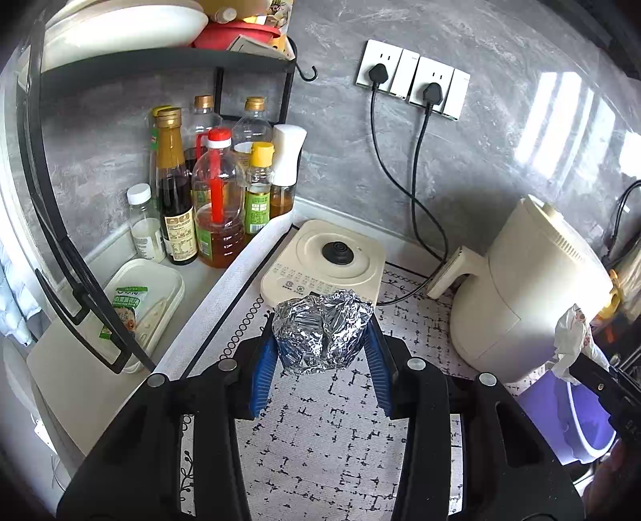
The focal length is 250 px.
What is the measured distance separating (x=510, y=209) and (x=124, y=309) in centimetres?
65.1

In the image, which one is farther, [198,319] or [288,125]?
[288,125]

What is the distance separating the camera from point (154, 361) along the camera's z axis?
0.796 feet

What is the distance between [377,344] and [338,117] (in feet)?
1.284

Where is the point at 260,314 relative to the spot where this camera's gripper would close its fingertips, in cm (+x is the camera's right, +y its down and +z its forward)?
(-8.5, 4.8, 20.8)

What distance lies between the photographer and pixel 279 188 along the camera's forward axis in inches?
16.31

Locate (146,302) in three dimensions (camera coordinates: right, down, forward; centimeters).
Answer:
(-24.4, 6.4, 28.1)

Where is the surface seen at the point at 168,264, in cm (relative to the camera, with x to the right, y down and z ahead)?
(-25.7, 1.3, 36.1)

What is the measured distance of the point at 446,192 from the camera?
393 millimetres

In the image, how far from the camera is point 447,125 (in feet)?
1.063

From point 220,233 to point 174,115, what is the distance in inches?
7.21

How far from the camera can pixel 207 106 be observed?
32.2cm

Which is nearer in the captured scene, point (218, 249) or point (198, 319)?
point (198, 319)

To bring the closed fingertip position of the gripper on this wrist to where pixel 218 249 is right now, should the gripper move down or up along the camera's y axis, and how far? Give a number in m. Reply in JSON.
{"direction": "up", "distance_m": 0.046}

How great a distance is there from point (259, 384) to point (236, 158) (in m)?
0.300

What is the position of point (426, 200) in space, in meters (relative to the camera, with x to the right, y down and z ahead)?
(0.196, -0.104, 0.416)

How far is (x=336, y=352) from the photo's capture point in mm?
110

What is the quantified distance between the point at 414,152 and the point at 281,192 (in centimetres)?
24.0

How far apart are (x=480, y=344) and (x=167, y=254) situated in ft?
1.706

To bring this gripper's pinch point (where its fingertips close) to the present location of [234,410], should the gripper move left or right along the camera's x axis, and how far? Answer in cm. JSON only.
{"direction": "left", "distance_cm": 2.8}

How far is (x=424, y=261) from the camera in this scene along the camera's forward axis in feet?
1.537

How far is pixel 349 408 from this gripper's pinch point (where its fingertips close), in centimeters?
20.1

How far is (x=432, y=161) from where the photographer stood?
0.371 metres

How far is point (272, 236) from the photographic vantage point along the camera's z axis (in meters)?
0.439
